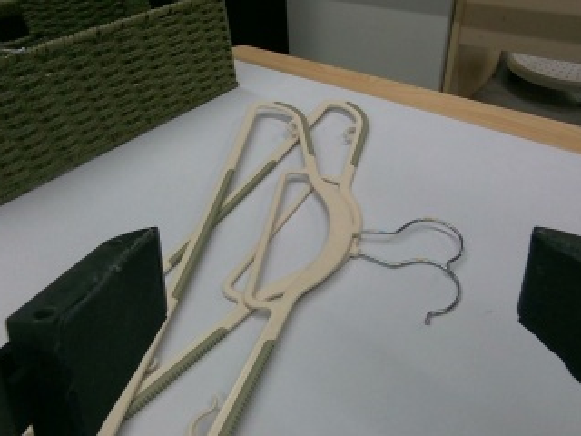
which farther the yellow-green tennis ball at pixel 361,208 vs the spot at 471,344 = Not in the image
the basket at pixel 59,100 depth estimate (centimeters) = 38.9
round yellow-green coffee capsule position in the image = Can't see any round yellow-green coffee capsule
